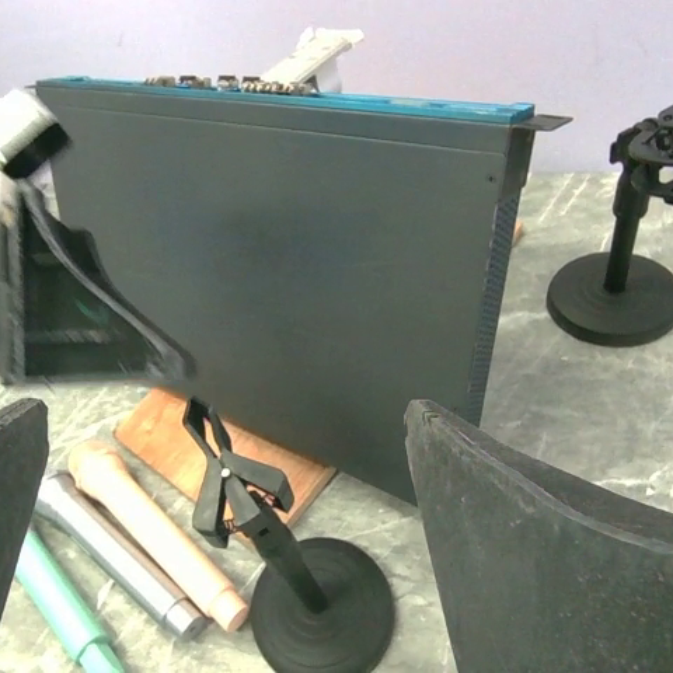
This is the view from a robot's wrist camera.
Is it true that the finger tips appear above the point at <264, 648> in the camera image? yes
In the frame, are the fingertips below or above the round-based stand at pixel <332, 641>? above
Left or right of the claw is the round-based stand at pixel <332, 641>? right
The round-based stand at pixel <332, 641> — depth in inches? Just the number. 17.2
